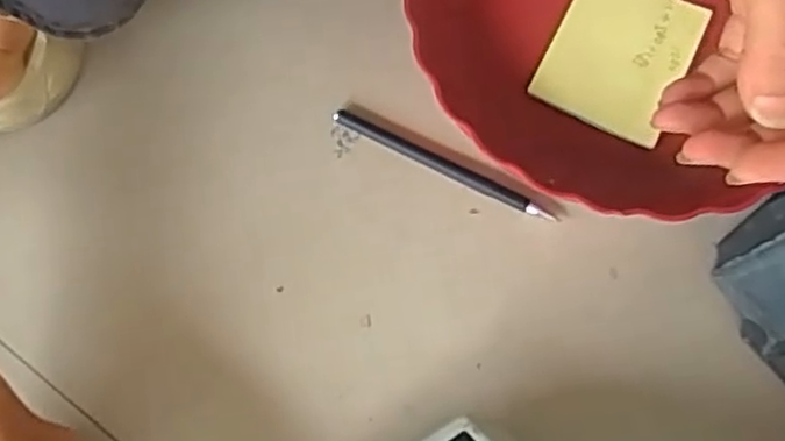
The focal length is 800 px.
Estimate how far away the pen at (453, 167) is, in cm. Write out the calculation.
Edge pixels: (336, 111), (556, 218)
True size across the view ≈ 13.9 cm
Size in pixels = sqrt((556 - 336)^2 + (218 - 111)^2) = 245 px
Distance from the camera = focal length * true size / size in pixels = 800 * 13.9 / 245 = 45.4 cm
